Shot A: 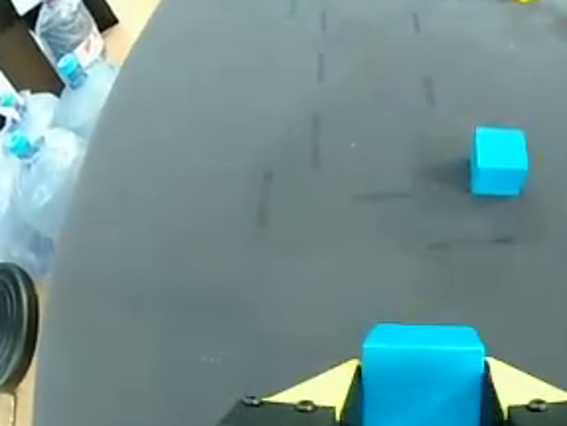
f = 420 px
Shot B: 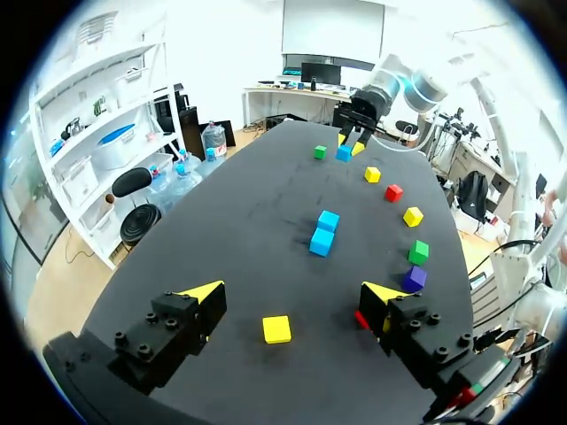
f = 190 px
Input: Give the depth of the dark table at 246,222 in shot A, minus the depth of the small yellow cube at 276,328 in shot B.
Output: 8.1 centimetres.
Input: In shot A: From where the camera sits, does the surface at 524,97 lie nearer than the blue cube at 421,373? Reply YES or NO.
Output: NO.
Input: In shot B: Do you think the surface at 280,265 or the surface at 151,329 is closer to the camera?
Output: The surface at 151,329.
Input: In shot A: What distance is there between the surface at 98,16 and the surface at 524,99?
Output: 213.9 centimetres.
